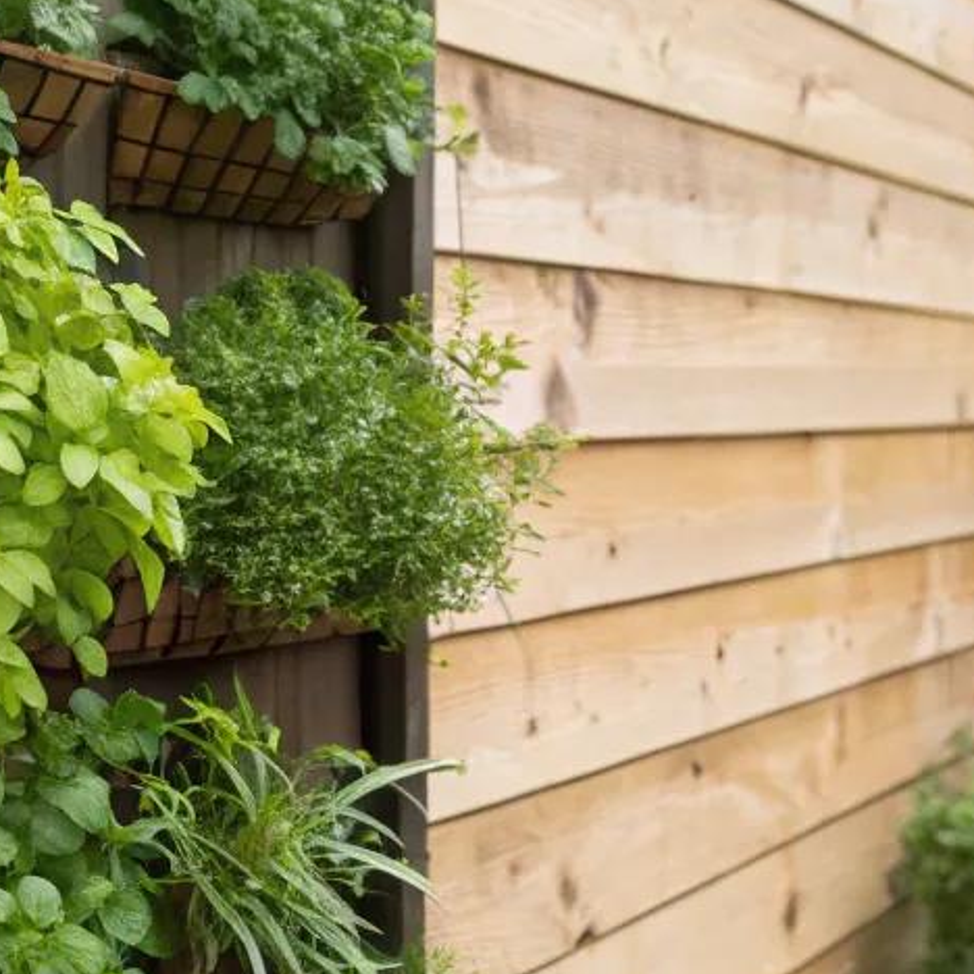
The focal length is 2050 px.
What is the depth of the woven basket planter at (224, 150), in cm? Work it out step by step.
Edges: (107, 161), (376, 198)
Actual span ≈ 20.6 cm
Apparent span = √((376 − 107)² + (198 − 161)²) = 272 px
Distance = focal length × actual span ÷ apparent span = 2050 × 20.6 ÷ 272 = 155.3 cm
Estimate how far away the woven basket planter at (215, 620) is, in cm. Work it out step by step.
Edges: (103, 645), (355, 624)
Actual span ≈ 18.8 cm
Apparent span = √((355 − 103)² + (645 − 624)²) = 253 px
Distance = focal length × actual span ÷ apparent span = 2050 × 18.8 ÷ 253 = 152.3 cm
